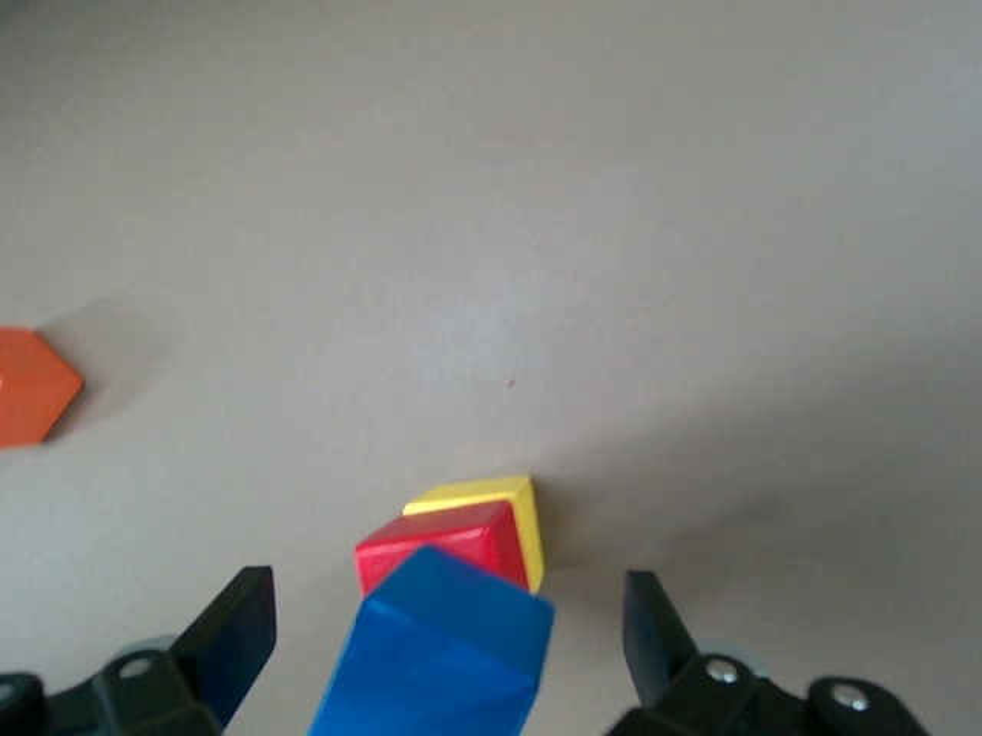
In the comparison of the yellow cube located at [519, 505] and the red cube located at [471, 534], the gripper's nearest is the red cube.
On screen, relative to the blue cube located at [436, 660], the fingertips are higher.
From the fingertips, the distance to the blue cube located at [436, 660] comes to 1 in.
